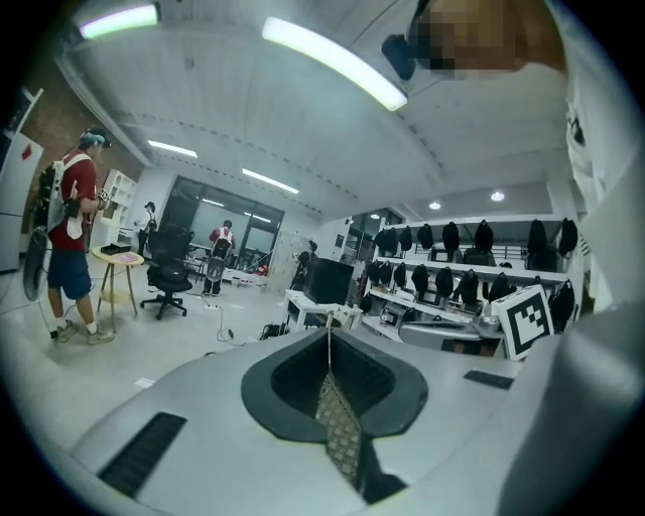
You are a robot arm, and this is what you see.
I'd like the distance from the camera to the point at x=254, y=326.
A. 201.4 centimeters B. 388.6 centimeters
A
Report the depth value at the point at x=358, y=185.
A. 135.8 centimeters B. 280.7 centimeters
B
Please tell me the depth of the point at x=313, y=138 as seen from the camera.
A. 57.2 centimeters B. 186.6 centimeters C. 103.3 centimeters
B
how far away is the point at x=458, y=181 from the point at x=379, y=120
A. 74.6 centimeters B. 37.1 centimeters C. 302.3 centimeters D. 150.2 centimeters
D
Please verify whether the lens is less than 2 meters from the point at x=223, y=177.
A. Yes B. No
B
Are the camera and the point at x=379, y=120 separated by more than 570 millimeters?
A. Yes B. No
A
